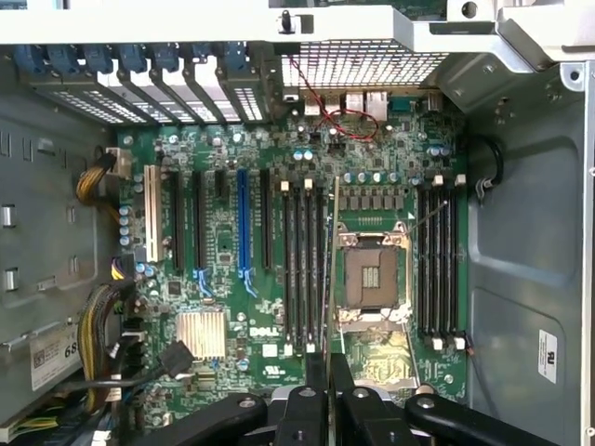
What's the range from the camera to the socket at column 372, row 273?
A. 0.21 m B. 0.34 m C. 0.12 m
B. 0.34 m

Is the gap between the camera and the spot at column 210, row 32 smaller than 0.1 m?
A. Yes B. No
B. No

Which one is deeper in the image, the spot at column 491, row 127 or the spot at column 590, row 303?
A. the spot at column 590, row 303 B. the spot at column 491, row 127
B. the spot at column 491, row 127

Do you think the spot at column 290, row 363 or the spot at column 546, row 387 is closer to the camera?
A. the spot at column 290, row 363 B. the spot at column 546, row 387
B. the spot at column 546, row 387

